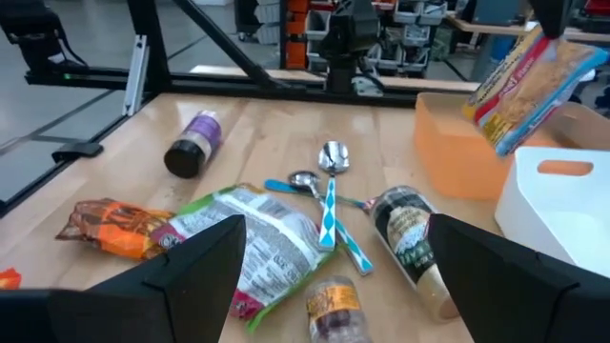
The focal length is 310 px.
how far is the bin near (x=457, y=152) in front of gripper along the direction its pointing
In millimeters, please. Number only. 232
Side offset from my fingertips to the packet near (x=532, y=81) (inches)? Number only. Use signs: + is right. 9.4
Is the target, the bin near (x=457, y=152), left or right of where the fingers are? right
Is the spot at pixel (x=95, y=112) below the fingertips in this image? no
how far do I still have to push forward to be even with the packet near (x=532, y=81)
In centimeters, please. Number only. 25.6
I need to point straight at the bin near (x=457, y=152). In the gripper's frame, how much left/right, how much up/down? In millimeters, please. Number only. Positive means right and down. 157, 43
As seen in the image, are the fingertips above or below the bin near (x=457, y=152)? below
